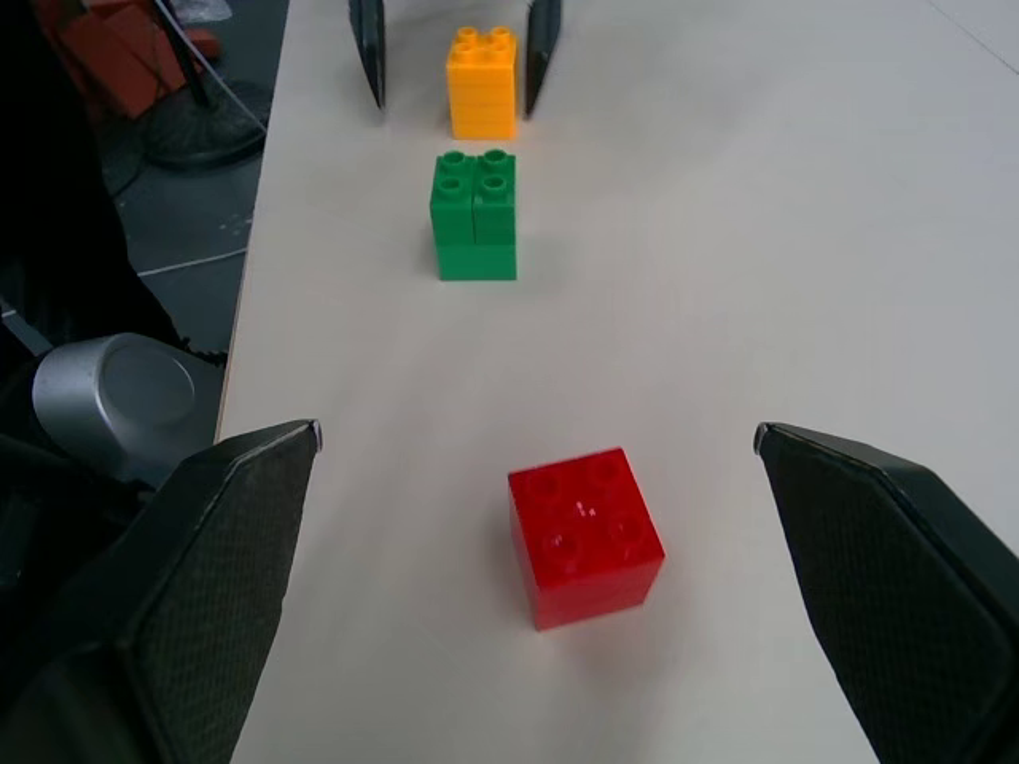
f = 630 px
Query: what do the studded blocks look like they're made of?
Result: They look like plastic.
Query: Does a 50 mm opening suffice to grasp the red cube at column 585, row 538 across its width? (yes/no)
Result: Yes
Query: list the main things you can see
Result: toy bricks, gripper fingers, white tabletop, silver cylinder
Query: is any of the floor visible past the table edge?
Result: Yes, some dark grey floor shows on the left.
